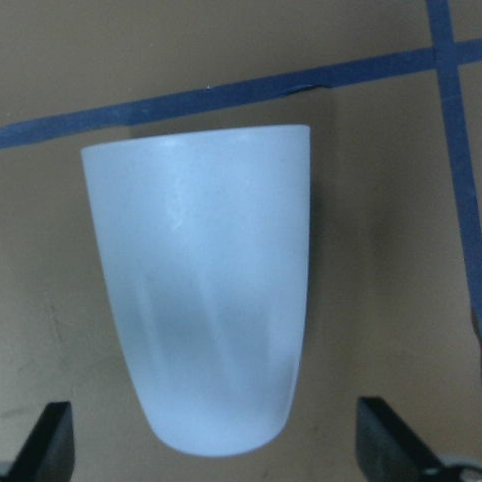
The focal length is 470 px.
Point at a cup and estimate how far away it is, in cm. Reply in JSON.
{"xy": [200, 213], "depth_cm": 13.1}
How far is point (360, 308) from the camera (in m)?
0.211
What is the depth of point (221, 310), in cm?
13.7
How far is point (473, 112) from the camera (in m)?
0.206
